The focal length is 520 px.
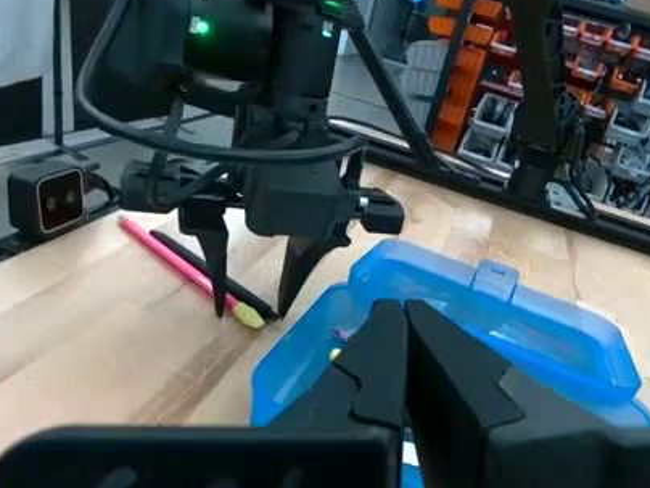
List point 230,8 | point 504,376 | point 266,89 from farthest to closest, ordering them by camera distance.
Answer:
1. point 266,89
2. point 230,8
3. point 504,376

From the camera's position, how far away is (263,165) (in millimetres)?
269

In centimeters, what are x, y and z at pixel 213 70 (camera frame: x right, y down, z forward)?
(-5.7, -8.9, 27.0)

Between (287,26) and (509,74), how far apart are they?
231.3cm

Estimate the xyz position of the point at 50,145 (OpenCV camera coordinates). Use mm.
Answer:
(-1294, -466, 2525)

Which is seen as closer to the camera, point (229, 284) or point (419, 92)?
point (229, 284)

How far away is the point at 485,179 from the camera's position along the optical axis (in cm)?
72.1

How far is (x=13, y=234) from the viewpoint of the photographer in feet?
1.316

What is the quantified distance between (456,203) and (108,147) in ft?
8.113

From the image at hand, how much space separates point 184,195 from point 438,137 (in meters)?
2.379

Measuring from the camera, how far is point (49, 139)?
2503mm

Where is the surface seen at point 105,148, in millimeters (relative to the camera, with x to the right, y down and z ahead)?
(-1114, -485, 2708)

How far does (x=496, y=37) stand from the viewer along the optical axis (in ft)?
7.527

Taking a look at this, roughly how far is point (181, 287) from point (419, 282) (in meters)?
0.206

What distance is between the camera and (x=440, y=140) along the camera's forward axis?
2.558 metres

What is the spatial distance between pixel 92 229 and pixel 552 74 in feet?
1.656

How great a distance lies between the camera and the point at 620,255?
634 millimetres

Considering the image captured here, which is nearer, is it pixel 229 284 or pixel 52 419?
pixel 52 419

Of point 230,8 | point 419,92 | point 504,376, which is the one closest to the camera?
point 504,376

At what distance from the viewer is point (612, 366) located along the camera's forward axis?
1.282 feet

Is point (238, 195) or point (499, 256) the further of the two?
point (499, 256)

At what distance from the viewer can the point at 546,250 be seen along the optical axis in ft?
1.957

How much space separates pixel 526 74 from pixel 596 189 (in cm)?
173.2
